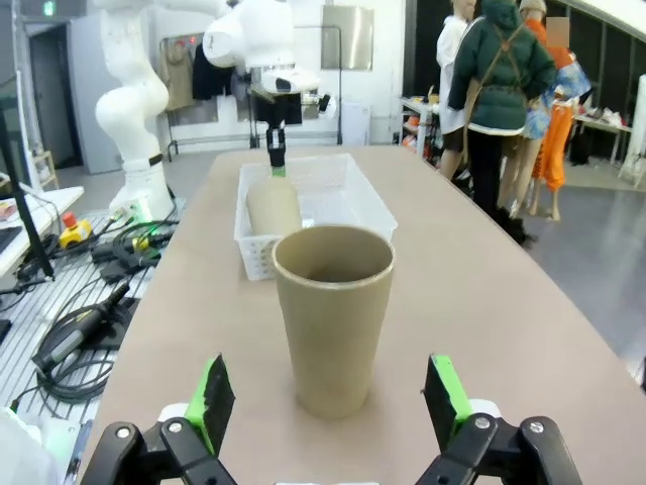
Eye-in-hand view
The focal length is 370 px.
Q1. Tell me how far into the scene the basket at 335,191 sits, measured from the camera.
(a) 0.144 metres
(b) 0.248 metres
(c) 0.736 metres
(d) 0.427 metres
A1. (c) 0.736 metres

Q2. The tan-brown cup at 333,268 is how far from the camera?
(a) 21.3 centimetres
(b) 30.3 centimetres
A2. (b) 30.3 centimetres

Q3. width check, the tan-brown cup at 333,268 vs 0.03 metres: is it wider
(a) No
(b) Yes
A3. (b) Yes

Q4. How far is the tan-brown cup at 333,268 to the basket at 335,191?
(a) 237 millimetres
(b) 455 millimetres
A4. (b) 455 millimetres

